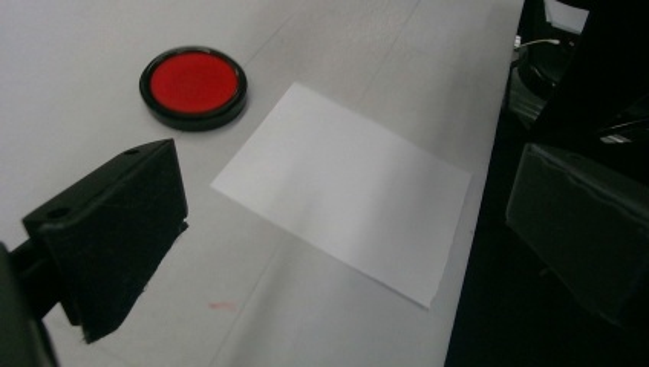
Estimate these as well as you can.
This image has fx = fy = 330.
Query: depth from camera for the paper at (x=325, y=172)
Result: It's 8.7 in away.
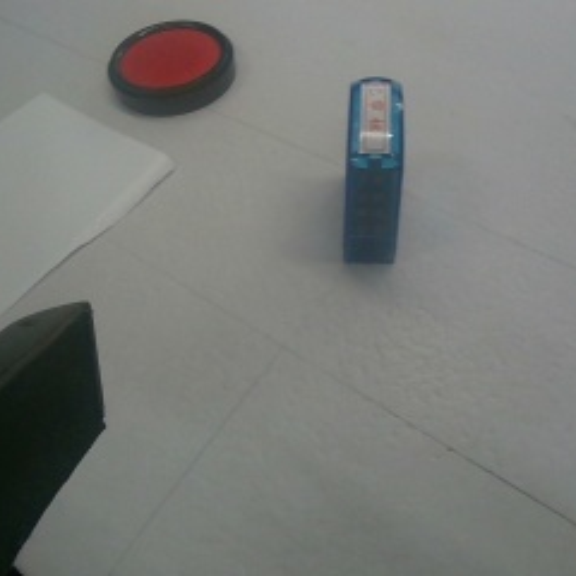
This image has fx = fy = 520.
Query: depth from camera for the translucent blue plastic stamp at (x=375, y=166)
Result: It's 6.8 in away.
